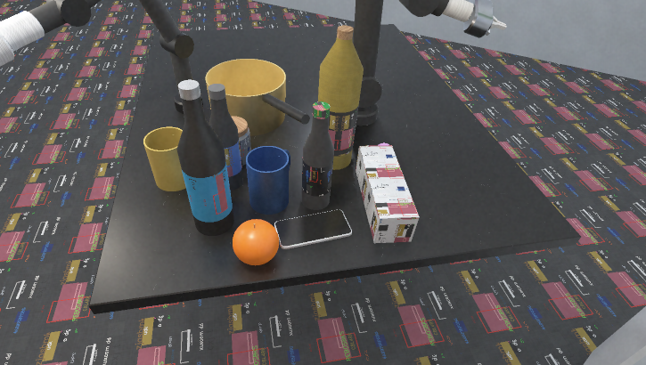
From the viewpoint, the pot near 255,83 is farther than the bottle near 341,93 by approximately 0.32 metres.
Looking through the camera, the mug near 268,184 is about 0.75 metres away.
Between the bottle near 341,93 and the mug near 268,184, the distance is 0.23 metres.
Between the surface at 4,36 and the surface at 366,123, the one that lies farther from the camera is the surface at 366,123.
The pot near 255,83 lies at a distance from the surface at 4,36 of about 0.57 metres.
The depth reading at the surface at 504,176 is 0.94 metres.
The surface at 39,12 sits 0.72 metres from the camera.
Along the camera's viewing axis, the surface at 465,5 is 0.97 metres out.
